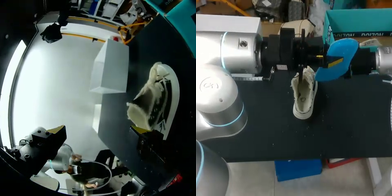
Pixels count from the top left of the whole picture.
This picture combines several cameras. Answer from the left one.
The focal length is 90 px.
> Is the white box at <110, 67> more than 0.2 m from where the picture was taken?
Yes.
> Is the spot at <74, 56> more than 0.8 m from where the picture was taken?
Yes.
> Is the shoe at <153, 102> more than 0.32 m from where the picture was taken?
No.
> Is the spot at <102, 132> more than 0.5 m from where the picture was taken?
Yes.
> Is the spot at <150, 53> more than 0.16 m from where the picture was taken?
Yes.
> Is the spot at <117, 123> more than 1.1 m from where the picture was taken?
No.
